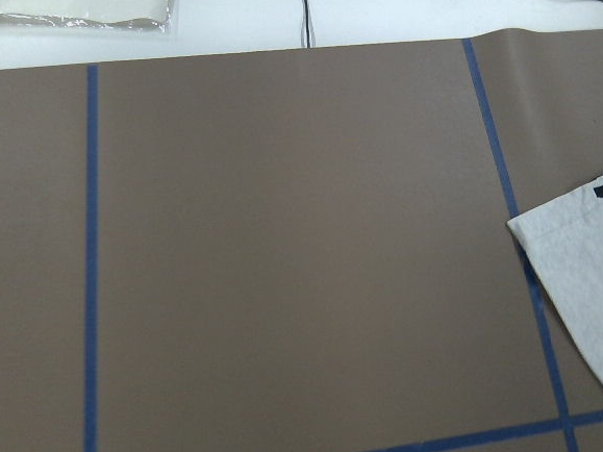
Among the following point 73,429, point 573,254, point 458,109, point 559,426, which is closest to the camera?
point 73,429

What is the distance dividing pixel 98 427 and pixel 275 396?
145 mm

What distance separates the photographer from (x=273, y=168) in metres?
0.471

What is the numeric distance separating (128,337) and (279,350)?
0.129m

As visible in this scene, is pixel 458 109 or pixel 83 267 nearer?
pixel 83 267

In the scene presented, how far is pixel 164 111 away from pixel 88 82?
8.1cm

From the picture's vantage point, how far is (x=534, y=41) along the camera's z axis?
542mm

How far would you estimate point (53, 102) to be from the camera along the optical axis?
1.556 feet

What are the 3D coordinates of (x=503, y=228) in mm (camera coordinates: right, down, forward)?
(198, 3, 471)

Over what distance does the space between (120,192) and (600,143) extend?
49.2cm

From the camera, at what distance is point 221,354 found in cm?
41.6

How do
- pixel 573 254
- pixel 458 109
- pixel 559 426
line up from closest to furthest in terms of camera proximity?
pixel 559 426 → pixel 573 254 → pixel 458 109

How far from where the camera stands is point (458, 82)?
51.8cm

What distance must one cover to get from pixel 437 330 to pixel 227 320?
189 millimetres

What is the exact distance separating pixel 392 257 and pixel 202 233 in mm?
178

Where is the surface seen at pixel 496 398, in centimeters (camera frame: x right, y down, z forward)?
(17.2, 15.2, 42.2)

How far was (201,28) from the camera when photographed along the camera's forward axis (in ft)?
2.072

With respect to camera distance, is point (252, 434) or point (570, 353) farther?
point (570, 353)

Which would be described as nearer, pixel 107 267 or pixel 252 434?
pixel 252 434

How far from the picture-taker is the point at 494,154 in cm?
49.5

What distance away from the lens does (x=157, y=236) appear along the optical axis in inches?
17.44

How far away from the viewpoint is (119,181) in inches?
17.94

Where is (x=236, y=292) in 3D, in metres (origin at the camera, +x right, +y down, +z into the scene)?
(-0.058, 0.059, 0.433)
